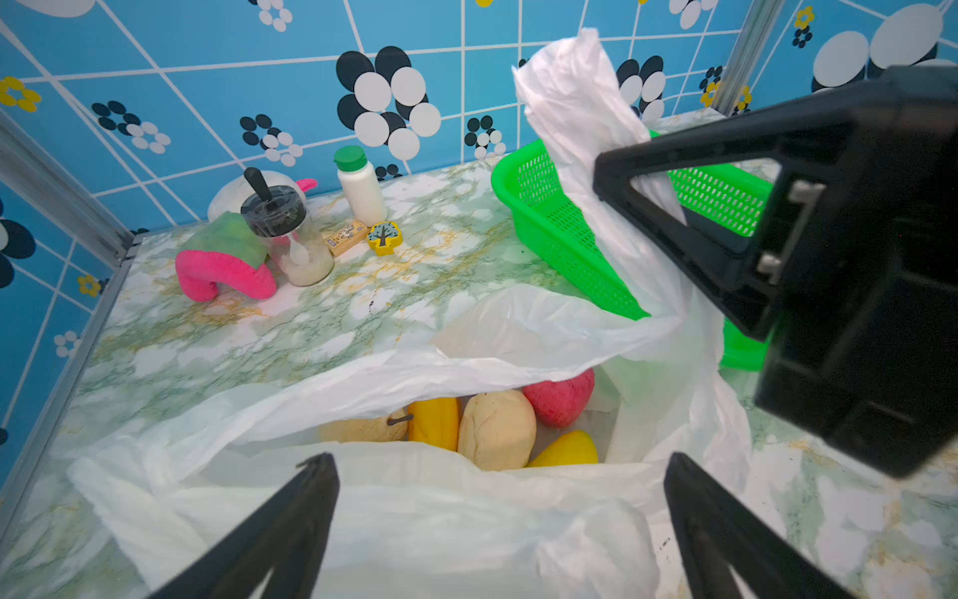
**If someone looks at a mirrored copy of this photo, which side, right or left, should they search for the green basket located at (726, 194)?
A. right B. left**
B

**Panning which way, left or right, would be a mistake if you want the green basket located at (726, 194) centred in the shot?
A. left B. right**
A

